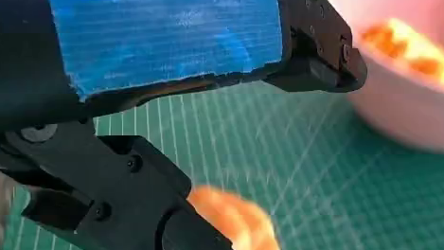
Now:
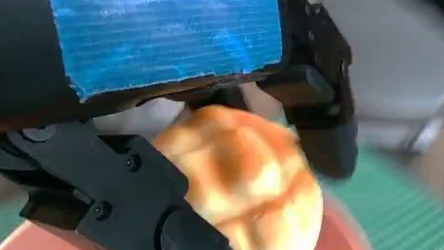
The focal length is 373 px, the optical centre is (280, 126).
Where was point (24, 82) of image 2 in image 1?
on the gripper
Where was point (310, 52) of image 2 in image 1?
on the gripper
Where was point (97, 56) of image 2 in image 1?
on the gripper
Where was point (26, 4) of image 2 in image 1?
on the gripper
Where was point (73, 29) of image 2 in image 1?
on the gripper
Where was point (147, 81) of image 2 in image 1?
on the gripper
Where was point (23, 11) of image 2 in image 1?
on the gripper
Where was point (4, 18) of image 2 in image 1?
on the gripper
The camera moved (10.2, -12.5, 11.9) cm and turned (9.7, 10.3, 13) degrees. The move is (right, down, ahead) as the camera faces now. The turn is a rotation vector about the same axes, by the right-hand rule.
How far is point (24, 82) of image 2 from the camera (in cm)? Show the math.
Same point in image 1: it moves with the camera, so can't triangulate
Depth ≈ 5.1 cm
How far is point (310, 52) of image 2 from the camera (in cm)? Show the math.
Same point in image 1: it moves with the camera, so can't triangulate
Depth ≈ 11.1 cm
